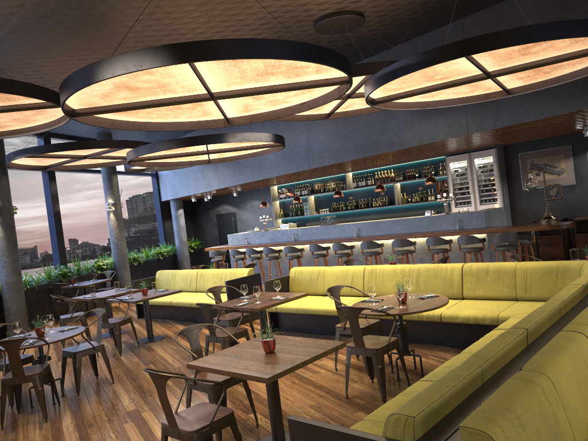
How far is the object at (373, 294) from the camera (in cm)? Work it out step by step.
Opposite edges: (371, 284), (375, 304)
Actual size ≈ 22.1 cm
Apparent size = √((375 - 371)² + (304 - 284)²) = 20 px
Focal length ≈ 510 px
Depth = focal length · actual size / apparent size = 510 · 22.1 / 20 = 563.5 cm
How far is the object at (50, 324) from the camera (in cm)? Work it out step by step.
Opposite edges: (49, 314), (52, 331)
Actual size ≈ 21.7 cm
Apparent size = √((52 - 49)² + (331 - 314)²) = 17 px
Depth = focal length · actual size / apparent size = 510 · 21.7 / 17 = 651.0 cm
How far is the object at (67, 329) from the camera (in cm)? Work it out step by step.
Opposite edges: (56, 331), (79, 326)
Actual size ≈ 27.7 cm
Apparent size = √((79 - 56)² + (331 - 326)²) = 24 px
Depth = focal length · actual size / apparent size = 510 · 27.7 / 24 = 588.6 cm
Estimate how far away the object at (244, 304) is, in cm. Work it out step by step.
Opposite edges: (235, 306), (252, 301)
Actual size ≈ 21.2 cm
Apparent size = √((252 - 235)² + (306 - 301)²) = 18 px
Depth = focal length · actual size / apparent size = 510 · 21.2 / 18 = 600.7 cm
